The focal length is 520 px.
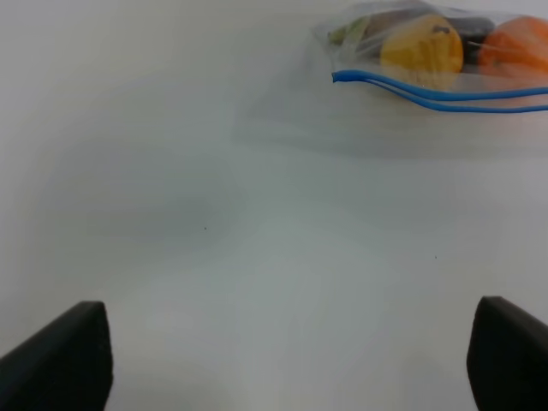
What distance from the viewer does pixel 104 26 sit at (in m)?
0.593

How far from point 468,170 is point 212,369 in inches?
11.84

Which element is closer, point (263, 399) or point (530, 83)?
point (263, 399)

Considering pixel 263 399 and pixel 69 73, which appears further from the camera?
pixel 69 73

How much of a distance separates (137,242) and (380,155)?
0.791 feet

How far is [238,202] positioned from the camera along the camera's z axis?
462 mm

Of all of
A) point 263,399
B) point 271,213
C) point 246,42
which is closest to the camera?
point 263,399

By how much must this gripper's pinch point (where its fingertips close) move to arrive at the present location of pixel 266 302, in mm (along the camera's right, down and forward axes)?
(-13, 43, 283)

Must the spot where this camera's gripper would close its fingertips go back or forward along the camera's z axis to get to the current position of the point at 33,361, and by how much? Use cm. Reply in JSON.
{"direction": "back", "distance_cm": 3.1}

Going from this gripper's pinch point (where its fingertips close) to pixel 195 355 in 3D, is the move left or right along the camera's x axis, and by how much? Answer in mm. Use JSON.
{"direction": "left", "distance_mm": 64}

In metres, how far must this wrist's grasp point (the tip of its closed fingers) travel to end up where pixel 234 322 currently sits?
0.280

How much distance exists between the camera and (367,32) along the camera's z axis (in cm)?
53.4

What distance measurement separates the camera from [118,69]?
1.813 feet

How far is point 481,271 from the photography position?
43.4 centimetres

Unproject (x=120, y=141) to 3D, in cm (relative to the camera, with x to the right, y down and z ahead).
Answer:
(-15.0, -6.4, 49.4)

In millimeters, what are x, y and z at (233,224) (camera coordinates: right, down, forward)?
(-39, 14, 447)

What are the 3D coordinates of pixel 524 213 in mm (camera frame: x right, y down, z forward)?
(221, 4, 472)

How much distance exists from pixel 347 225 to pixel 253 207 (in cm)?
8.4

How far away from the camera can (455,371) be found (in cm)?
38.3

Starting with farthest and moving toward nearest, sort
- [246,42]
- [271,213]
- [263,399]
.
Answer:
[246,42] > [271,213] > [263,399]

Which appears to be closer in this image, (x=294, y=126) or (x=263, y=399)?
(x=263, y=399)

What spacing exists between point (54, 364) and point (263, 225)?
1.161ft

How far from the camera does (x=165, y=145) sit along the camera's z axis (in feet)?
1.625

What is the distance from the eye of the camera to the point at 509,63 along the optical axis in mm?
490

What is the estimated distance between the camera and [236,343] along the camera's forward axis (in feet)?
1.266

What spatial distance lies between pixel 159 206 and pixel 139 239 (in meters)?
0.036

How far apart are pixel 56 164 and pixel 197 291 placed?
0.185 m
